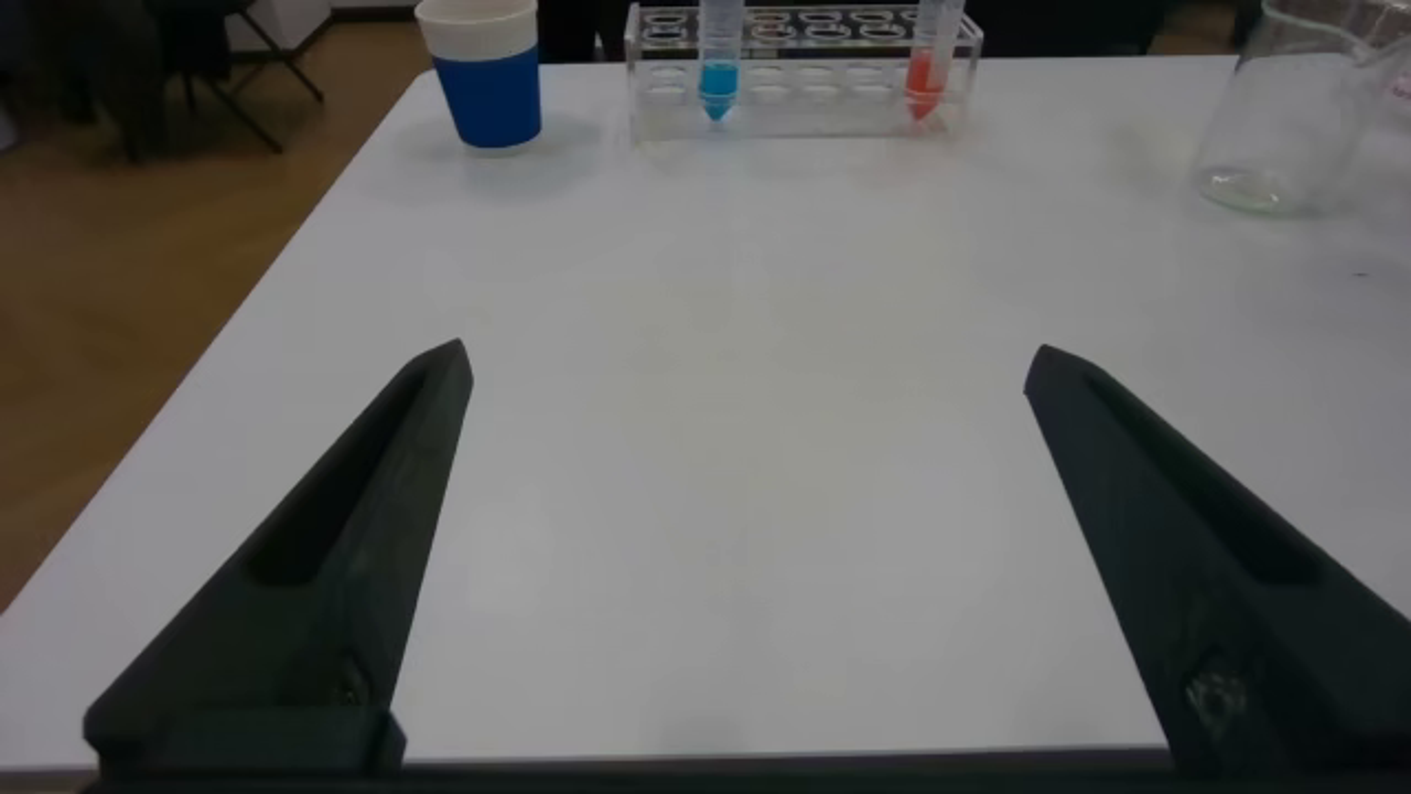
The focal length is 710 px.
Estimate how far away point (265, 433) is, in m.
0.311
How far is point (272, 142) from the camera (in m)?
2.107
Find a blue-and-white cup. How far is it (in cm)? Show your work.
Location: (477, 31)
Edge pixels: (440, 76), (537, 71)
Apparent size = √((537 − 440)² + (76 − 71)²) = 97 px
True size ≈ 6.2 cm
Distance from the camera = focal length × true size ÷ apparent size = 710 × 6.2 ÷ 97 = 45.4 cm
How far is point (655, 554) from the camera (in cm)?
26.5
